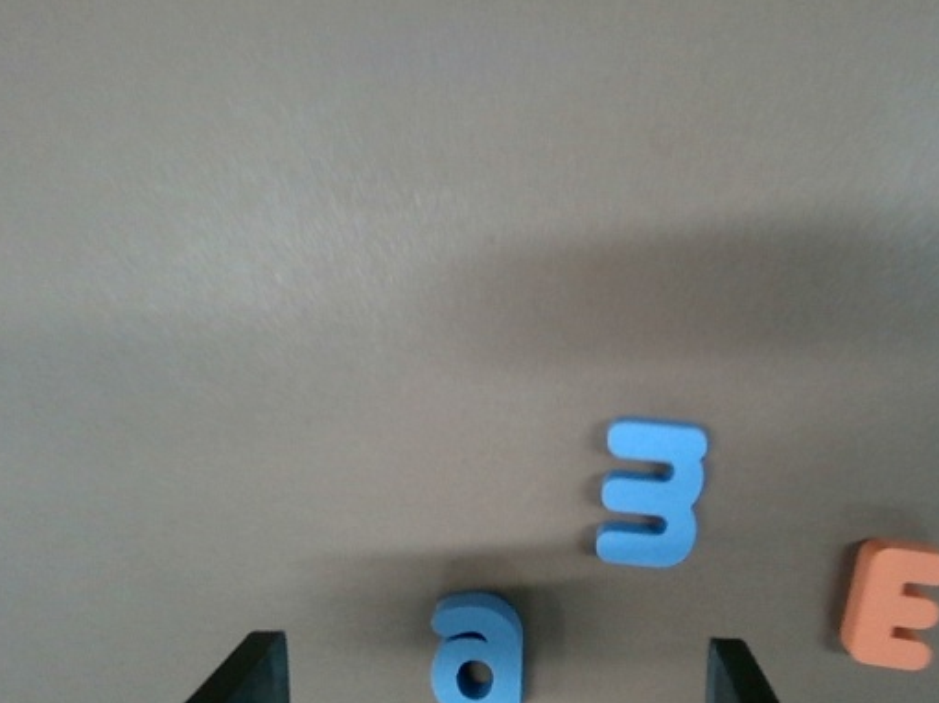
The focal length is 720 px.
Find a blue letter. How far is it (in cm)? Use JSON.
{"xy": [477, 624], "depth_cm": 18.4}
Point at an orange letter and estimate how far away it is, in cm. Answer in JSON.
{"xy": [888, 610], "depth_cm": 18.3}
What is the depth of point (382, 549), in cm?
19.3
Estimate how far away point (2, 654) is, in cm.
20.4
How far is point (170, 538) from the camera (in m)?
0.20
